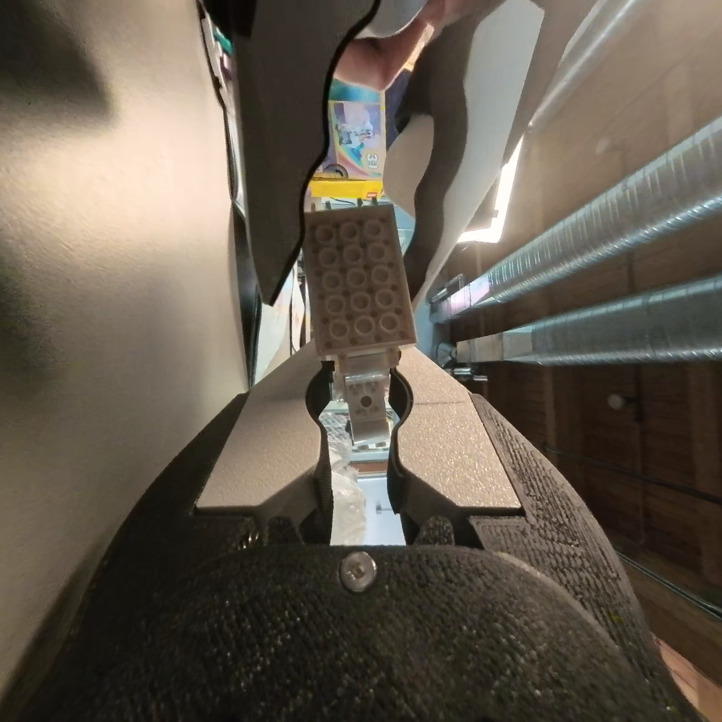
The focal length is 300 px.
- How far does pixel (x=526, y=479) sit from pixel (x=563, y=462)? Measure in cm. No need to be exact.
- About 374 cm.
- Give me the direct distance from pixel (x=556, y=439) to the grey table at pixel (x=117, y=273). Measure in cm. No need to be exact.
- About 371 cm.
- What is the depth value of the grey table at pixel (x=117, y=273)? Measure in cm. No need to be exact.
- About 8 cm.
